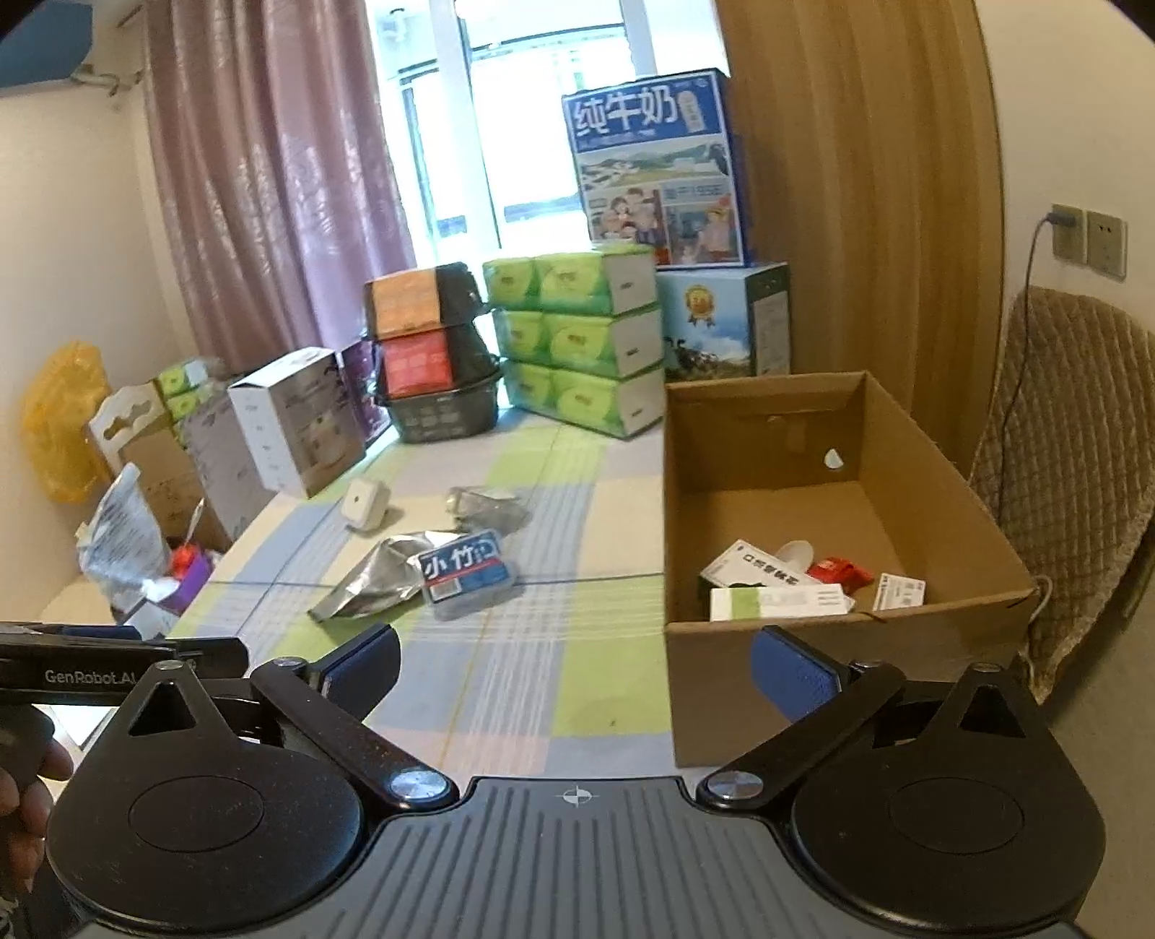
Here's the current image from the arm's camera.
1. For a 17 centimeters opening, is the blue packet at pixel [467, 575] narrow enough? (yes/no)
Yes
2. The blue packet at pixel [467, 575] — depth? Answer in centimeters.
Its depth is about 48.2 centimeters.
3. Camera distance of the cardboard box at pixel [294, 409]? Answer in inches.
26.7 inches or so.
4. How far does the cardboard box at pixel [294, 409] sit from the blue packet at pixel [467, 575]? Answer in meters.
Around 0.405 meters.
